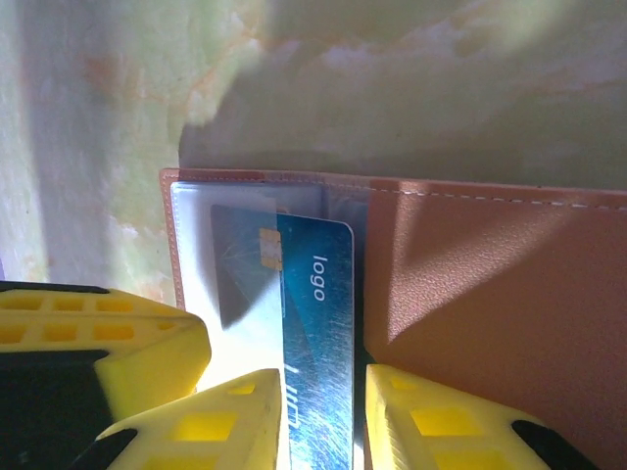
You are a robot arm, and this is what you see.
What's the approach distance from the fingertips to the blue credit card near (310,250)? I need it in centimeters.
1.7 cm

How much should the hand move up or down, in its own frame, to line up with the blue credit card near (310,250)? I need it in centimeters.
2.8 cm up

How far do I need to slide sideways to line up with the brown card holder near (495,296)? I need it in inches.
1.3 in right

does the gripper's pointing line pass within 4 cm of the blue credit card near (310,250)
yes

